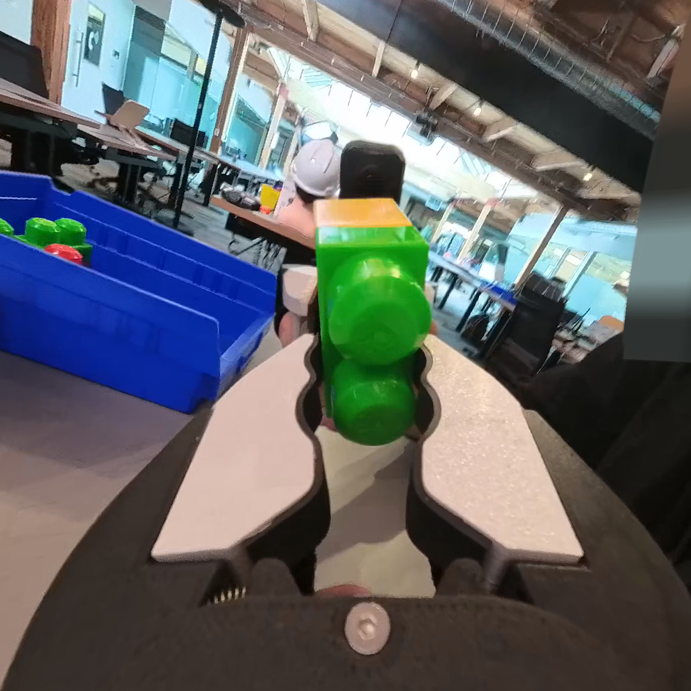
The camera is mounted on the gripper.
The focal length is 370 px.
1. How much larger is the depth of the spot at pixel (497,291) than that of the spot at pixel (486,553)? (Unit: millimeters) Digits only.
4493
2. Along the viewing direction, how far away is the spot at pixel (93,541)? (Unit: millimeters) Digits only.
64
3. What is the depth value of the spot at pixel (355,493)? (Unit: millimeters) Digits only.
325
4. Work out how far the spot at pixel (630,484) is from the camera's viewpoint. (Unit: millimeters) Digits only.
272
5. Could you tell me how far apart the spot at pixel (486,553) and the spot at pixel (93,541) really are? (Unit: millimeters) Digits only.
67
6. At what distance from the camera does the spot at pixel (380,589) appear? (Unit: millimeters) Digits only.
247
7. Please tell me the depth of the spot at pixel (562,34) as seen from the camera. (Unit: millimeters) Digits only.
3098
